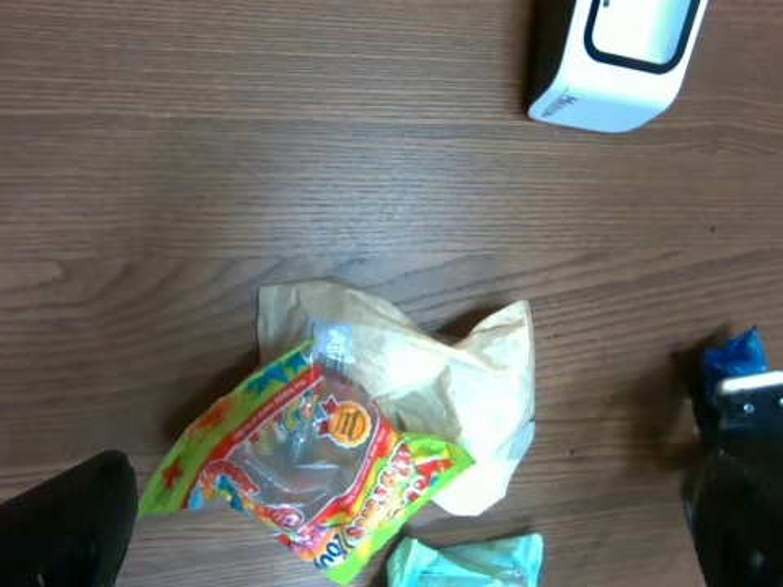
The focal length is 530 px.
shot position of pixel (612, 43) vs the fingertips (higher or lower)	higher
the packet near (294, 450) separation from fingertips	211 mm
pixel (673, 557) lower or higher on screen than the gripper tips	lower
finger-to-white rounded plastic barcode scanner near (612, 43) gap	326 mm
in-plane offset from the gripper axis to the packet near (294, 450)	left by 61 mm, down by 133 mm
